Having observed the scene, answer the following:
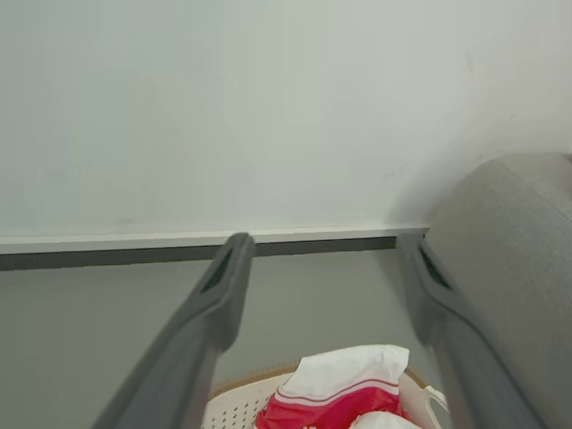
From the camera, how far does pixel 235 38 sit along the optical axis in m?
0.482

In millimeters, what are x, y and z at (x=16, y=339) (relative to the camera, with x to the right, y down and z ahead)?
(-390, 181, 535)

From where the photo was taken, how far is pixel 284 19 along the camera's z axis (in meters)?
0.478

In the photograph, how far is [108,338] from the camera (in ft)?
1.829

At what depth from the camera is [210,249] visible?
0.706 m

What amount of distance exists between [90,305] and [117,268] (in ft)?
0.268

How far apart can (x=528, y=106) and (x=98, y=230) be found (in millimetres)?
835

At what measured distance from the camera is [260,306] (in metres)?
0.647

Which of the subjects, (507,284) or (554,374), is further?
(507,284)

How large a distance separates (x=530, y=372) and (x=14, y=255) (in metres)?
0.806

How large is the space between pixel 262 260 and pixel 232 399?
0.359 metres

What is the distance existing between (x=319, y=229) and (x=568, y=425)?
1.627ft

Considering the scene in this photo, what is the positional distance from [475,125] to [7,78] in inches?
29.23

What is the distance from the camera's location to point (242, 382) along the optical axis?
0.385 metres

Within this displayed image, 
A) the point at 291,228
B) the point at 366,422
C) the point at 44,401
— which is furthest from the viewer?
the point at 291,228

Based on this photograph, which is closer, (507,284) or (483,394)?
(483,394)

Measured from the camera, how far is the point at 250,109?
547 mm

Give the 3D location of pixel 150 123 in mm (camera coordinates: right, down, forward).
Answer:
(-195, -132, 530)

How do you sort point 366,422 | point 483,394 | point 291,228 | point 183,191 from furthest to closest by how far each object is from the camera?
point 291,228, point 183,191, point 366,422, point 483,394

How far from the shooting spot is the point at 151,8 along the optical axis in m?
0.440

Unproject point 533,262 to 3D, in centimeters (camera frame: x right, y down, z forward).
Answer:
(33.4, 6.5, 44.9)

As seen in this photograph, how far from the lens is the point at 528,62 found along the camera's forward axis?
1.955 ft
